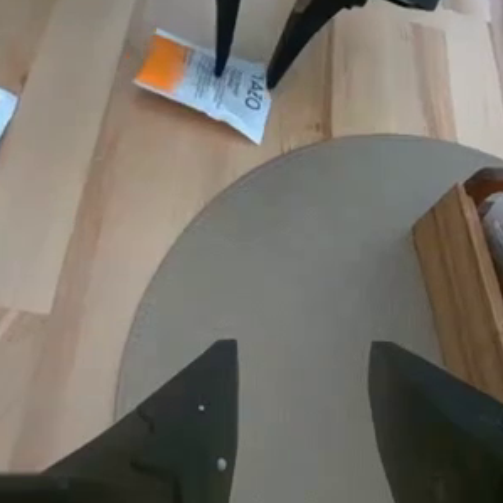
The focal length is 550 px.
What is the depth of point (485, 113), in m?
0.40
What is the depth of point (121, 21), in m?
0.34
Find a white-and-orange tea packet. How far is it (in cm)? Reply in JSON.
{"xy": [175, 74], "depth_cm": 33.1}
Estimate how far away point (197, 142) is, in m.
0.32
